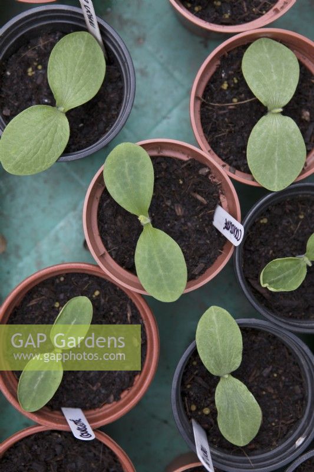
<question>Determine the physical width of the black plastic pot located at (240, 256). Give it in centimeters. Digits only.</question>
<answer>7.9</answer>
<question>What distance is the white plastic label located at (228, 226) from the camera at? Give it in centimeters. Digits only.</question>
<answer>41.9</answer>
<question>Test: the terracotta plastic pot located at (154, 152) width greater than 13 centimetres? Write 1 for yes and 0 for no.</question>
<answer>0</answer>
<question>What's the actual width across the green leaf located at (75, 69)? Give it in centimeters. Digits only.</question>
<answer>3.4</answer>
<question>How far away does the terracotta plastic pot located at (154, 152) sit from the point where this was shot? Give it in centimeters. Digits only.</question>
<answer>44.1</answer>
